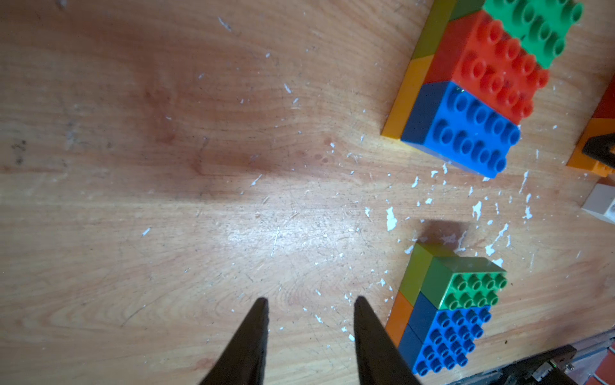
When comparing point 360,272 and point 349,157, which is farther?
point 360,272

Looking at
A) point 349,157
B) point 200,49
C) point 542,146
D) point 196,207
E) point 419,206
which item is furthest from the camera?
point 542,146

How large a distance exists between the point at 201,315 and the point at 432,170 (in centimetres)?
19.8

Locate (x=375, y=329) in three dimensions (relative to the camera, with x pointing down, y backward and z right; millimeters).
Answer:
(46, -75, 22)

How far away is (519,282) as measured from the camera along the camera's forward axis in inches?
10.60

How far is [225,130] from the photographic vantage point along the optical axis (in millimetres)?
118

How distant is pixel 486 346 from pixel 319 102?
1.255 ft

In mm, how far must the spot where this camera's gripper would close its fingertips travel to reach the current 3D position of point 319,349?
133

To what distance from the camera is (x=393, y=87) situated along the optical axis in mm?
141

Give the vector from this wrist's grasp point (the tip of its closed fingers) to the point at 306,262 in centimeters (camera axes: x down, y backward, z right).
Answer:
(0.3, -6.6, -0.4)

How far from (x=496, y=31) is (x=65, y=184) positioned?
0.22 meters

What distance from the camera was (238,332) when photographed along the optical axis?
73mm

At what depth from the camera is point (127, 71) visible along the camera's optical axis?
0.323 ft

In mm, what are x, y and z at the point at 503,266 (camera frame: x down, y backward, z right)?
(85, -247, 222)

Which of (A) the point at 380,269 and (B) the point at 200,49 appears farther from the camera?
(A) the point at 380,269

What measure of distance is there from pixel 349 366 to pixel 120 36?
0.29 metres

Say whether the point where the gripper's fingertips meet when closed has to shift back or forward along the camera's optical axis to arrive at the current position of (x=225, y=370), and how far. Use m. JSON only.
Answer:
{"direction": "back", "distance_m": 0.035}

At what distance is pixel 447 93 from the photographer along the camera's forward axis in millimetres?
109

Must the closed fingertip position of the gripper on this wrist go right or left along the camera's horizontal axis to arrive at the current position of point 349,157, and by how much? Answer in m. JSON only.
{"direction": "right", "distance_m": 0.027}

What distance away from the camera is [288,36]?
114mm

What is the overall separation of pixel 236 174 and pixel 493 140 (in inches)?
6.00

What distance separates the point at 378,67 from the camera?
133mm

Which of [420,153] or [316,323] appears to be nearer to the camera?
[420,153]

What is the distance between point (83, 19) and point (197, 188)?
80 mm

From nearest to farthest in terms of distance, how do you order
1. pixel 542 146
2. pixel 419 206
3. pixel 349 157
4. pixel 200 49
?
pixel 200 49, pixel 349 157, pixel 419 206, pixel 542 146

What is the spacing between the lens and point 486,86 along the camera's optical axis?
11.1 centimetres

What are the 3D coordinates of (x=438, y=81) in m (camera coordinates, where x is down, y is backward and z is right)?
(-0.052, -0.114, 0.068)
